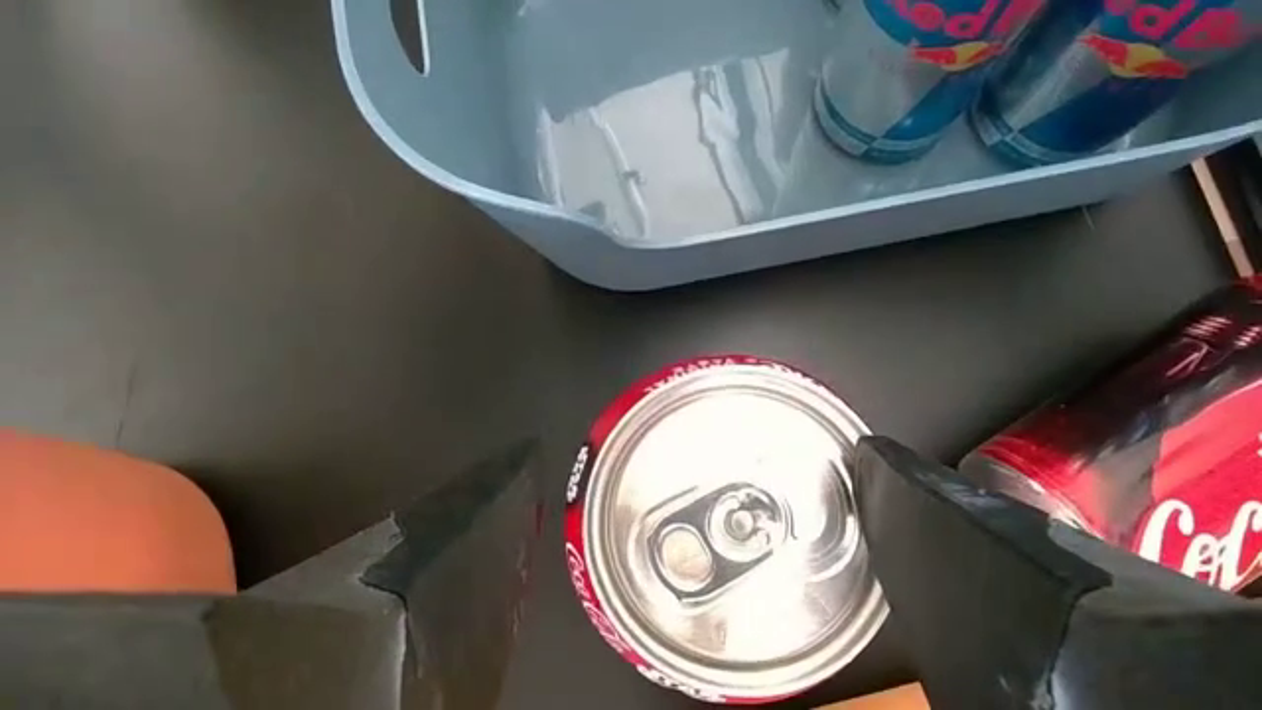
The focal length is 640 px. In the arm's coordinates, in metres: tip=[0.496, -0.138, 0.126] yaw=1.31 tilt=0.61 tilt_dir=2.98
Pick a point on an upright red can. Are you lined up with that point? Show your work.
Upright red can: at (726, 523)
Where the gripper would land if lowered vertically: (700, 468)
Offset right in the picture ≈ 0.005 m
Offset up in the picture ≈ -0.010 m
Picture right, in the arm's axes = (cos(yaw), sin(yaw)) = (cos(1.31), sin(1.31)) = (0.258, 0.966)
Picture up, in the arm's axes = (-sin(yaw), cos(yaw)) = (-0.966, 0.258)
Move = offset right × picture right + offset up × picture up = 0.005 × (0.258, 0.966) + (-0.010) × (-0.966, 0.258) = (0.011, 0.002) m
Target = tip + move = (0.496, -0.138) + (0.011, 0.002) = (0.507, -0.136) m
Distance to move = √(0.011² + 0.002²) = 0.011 m
Lined up (within 0.02 m)? 0.011 < 0.02, so yes
